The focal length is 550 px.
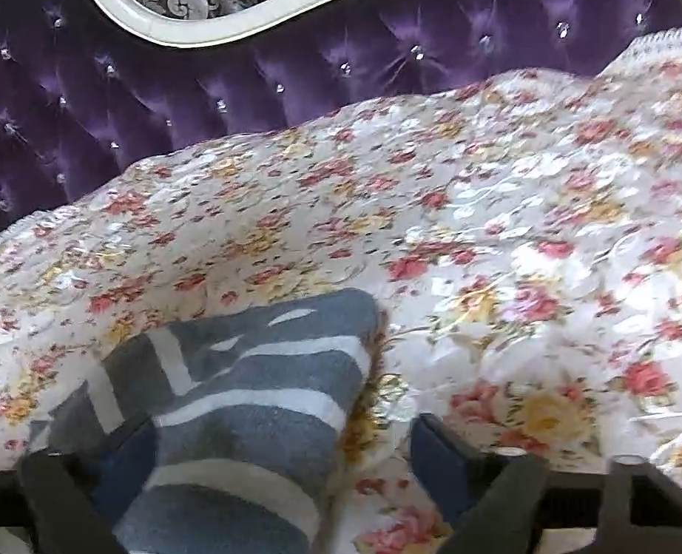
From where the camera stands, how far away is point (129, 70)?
73.4 centimetres

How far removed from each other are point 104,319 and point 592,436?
33.6cm

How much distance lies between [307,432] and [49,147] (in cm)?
77.2

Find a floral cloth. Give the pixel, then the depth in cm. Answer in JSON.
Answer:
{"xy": [574, 227], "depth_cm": 31.1}

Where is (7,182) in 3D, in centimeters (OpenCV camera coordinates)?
(-52.6, -15.7, 75.5)

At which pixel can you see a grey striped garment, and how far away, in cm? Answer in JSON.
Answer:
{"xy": [234, 404], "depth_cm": 20.1}

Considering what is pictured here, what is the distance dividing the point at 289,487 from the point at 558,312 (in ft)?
0.509

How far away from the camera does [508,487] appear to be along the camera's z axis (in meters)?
0.081

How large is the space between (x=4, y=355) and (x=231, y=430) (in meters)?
0.298

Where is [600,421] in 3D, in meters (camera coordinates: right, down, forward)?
(0.104, 0.056, 0.196)

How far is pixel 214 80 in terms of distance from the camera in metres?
0.724

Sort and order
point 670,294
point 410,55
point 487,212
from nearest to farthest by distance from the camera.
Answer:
1. point 670,294
2. point 487,212
3. point 410,55

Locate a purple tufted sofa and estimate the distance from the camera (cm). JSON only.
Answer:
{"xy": [41, 109], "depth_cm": 73.9}

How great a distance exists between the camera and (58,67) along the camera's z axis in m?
0.721

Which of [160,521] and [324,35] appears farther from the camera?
[324,35]

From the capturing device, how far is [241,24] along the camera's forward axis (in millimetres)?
699

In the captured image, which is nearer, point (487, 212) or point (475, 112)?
point (487, 212)

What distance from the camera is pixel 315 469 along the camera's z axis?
17.7cm

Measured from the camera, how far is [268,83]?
2.302 ft

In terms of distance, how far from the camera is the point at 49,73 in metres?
0.722
